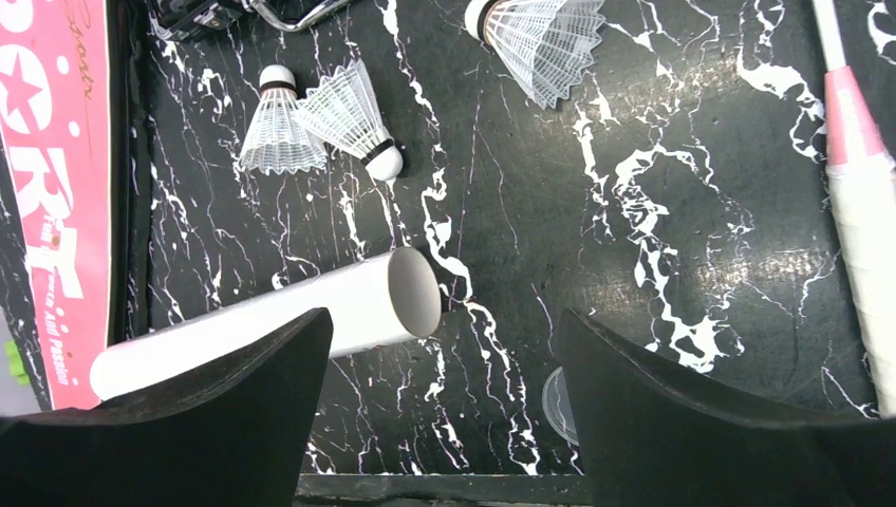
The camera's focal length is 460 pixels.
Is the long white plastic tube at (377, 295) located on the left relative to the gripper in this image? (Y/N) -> Y
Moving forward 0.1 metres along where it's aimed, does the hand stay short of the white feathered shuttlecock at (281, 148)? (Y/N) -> Y
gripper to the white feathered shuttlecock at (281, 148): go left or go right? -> left
